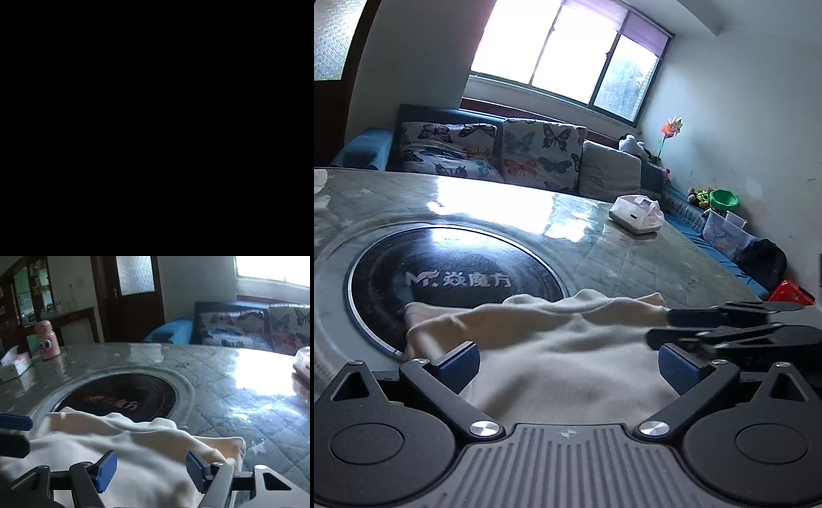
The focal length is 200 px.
depth at the point at <155, 319>	2.31 meters.
the point at <204, 302> camera distance	1.78 meters.
measured depth of the point at <35, 464>	0.17 meters.
Distance (the point at <204, 302>, the point at <252, 367>)	1.59 meters.
front-most of the point at <117, 396>, the point at <120, 437>	The point at <120, 437>.
the point at <252, 367> depth	0.41 meters.
camera depth of the point at <266, 327>	1.50 meters.
